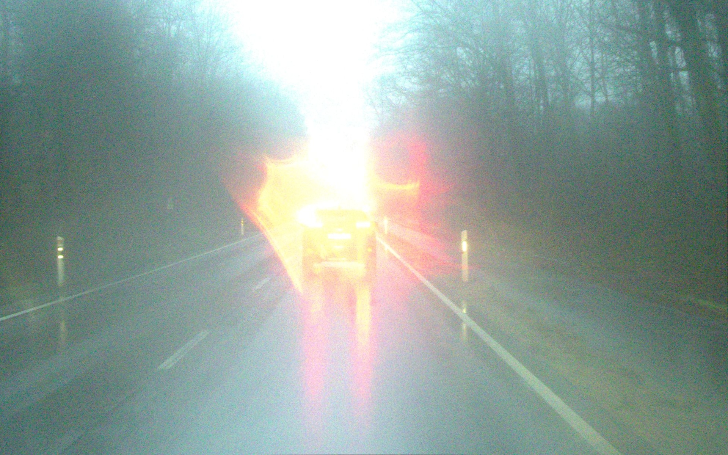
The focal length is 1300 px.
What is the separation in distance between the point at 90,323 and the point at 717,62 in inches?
707

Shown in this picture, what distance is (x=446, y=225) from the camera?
88.5 ft

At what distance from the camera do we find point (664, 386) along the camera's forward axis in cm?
1199

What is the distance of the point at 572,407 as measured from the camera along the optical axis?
9.96 m

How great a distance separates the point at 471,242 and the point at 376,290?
11.5 feet

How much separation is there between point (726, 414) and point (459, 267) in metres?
17.0

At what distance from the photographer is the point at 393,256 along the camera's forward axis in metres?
29.5

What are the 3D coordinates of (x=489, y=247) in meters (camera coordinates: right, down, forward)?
(2.65, 0.50, 26.93)

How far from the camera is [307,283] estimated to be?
2939cm

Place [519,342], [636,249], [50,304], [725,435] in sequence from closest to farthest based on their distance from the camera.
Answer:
[725,435], [519,342], [50,304], [636,249]

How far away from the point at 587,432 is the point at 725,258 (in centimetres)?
2031

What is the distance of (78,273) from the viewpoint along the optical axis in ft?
88.0

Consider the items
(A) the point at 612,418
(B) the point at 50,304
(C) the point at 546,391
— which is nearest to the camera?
(A) the point at 612,418

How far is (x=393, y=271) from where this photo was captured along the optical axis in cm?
2936

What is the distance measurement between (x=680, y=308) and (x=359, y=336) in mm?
9660

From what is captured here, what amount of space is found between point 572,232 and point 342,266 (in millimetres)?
21685

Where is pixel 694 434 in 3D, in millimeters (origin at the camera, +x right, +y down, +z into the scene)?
(2344, 1480, 9152)

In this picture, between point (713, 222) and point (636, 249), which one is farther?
point (636, 249)

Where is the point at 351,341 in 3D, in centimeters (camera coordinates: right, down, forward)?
(-23, 266, 2946)

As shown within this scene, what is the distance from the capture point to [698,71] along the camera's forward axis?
34.5 metres

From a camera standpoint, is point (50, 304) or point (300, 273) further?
point (300, 273)

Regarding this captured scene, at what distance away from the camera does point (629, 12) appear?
35.3 m

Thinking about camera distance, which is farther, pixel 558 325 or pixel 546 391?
pixel 558 325
